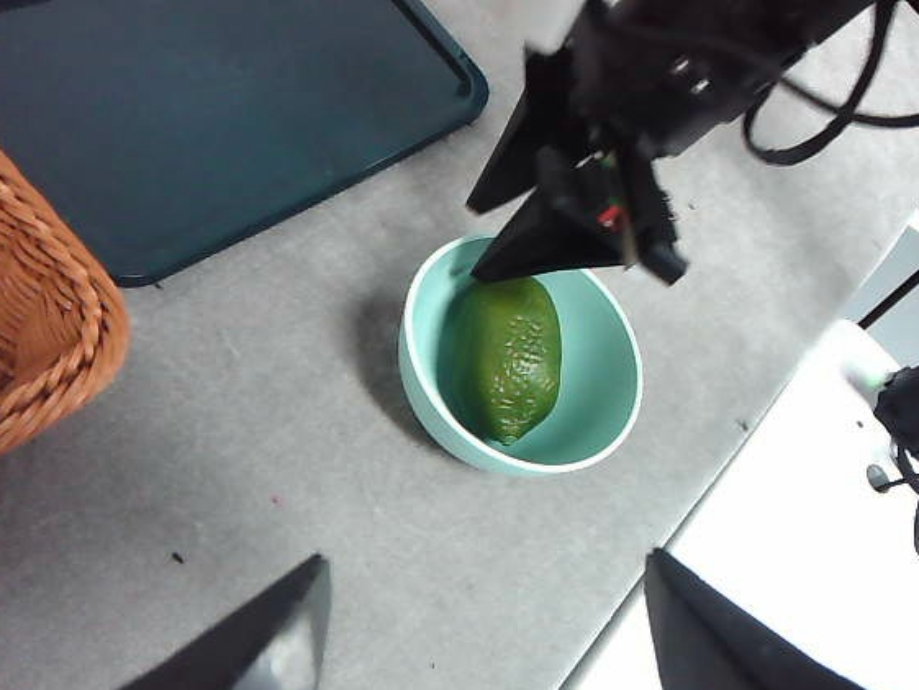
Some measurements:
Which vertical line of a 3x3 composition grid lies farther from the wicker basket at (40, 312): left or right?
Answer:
right
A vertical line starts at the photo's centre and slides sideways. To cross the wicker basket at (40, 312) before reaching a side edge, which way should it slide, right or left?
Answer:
left
